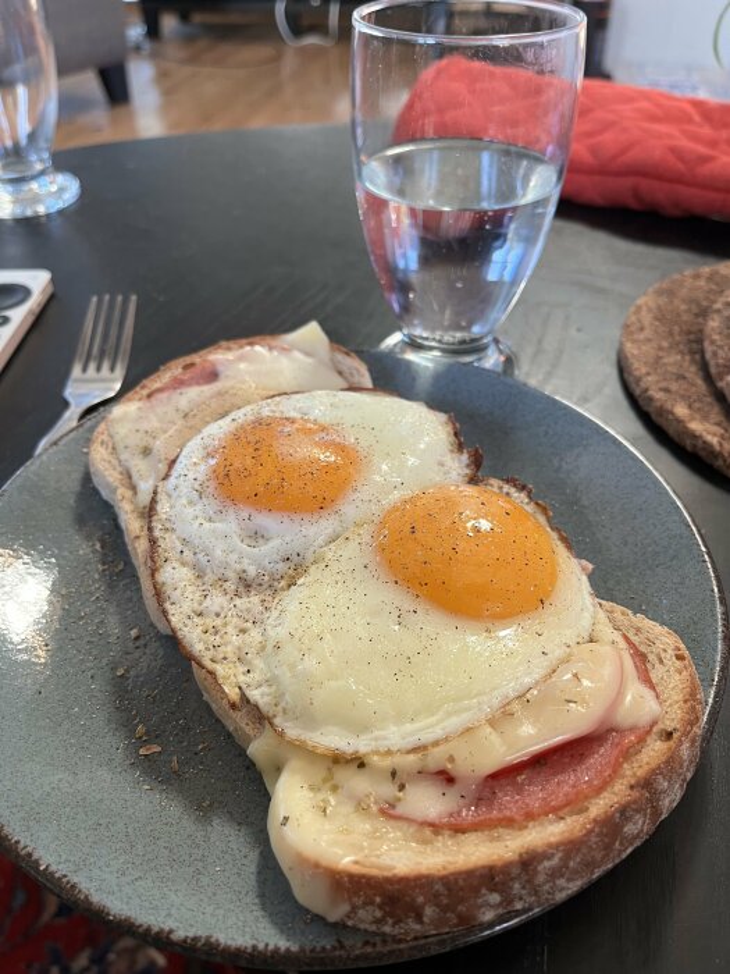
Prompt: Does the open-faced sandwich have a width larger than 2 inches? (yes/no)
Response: Yes

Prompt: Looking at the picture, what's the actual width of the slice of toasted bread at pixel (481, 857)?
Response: About 3.8 inches across.

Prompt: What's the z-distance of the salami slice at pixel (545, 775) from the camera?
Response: Roughly 11.9 inches.

